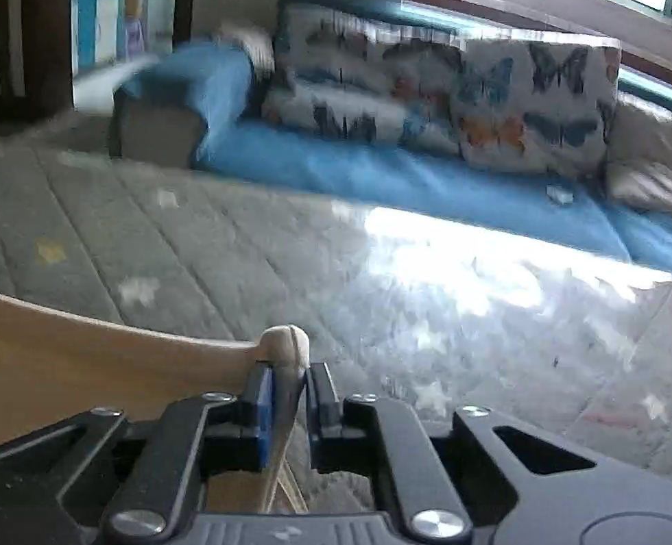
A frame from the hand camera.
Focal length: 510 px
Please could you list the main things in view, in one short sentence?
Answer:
In view are a blue sofa, butterfly-patterned cushions, a grey quilted surface with stars, a tan item and a dark gripper.
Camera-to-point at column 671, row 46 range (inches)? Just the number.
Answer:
80
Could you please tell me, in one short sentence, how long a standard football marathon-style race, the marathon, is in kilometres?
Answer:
A marathon is about 42.2 kilometres long.
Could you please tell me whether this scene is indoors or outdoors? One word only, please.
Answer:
Indoors
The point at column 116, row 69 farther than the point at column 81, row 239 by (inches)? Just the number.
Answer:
104
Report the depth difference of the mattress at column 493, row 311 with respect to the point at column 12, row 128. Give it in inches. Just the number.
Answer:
-66
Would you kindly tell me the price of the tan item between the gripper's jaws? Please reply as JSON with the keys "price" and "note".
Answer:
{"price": null, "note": "The price can't be told from the photo."}
